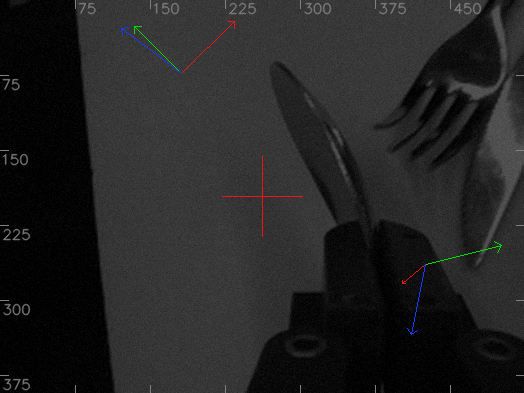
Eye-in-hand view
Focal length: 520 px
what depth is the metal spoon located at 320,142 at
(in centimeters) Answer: 11.4 cm.
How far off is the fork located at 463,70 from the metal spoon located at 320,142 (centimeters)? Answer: 6.4 cm.
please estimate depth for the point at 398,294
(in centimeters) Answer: 7.5 cm.
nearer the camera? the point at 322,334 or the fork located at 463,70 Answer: The point at 322,334.
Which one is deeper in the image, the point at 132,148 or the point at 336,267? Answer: The point at 132,148.
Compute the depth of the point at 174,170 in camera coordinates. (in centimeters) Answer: 15.6 cm.
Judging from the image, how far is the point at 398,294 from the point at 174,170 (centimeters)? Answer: 9.5 cm.
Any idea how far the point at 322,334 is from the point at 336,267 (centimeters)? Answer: 1.6 cm.
